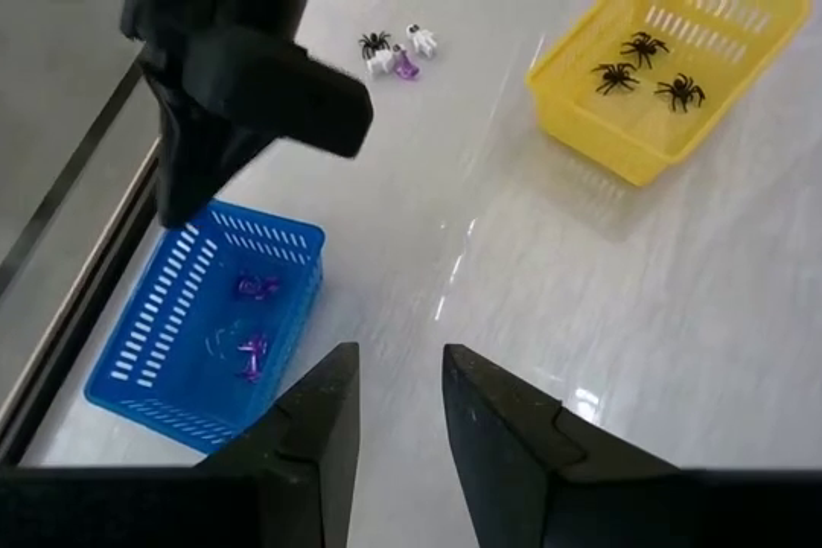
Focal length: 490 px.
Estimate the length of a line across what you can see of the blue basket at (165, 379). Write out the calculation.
Actual size ≈ 15.1 cm
Edge pixels: (161, 433), (260, 214)
Apparent size = √((260 - 161)² + (433 - 214)²) = 240 px
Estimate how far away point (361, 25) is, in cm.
45.0
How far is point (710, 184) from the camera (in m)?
0.338
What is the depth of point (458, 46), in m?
0.420
